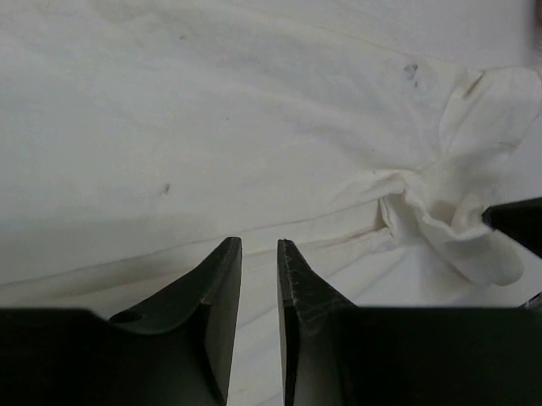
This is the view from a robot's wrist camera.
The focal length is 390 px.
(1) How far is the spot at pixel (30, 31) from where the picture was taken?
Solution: Approximately 0.150 m.
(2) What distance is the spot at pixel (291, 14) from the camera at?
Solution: Close to 0.230 m.
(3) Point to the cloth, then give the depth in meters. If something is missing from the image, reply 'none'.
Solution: (162, 112), 0.187 m
